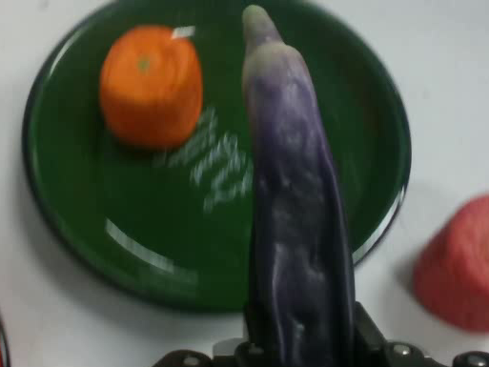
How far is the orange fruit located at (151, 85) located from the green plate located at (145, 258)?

about 9.9 cm

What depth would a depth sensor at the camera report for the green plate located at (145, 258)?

about 33.8 cm

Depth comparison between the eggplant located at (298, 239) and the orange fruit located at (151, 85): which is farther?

the orange fruit

